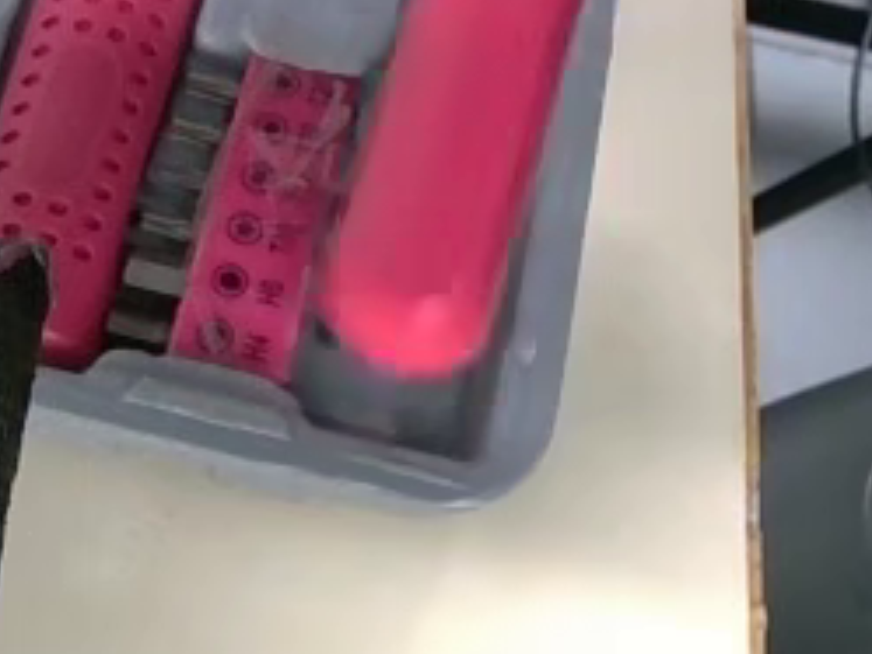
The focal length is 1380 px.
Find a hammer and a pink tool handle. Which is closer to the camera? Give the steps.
Hammer: at (103, 40), depth ≈ 18.9 cm
Pink tool handle: at (453, 138), depth ≈ 15.4 cm
Depths: 15.4 < 18.9
Answer: pink tool handle
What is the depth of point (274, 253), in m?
0.182
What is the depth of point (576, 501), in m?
0.189
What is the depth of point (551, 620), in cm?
18.1
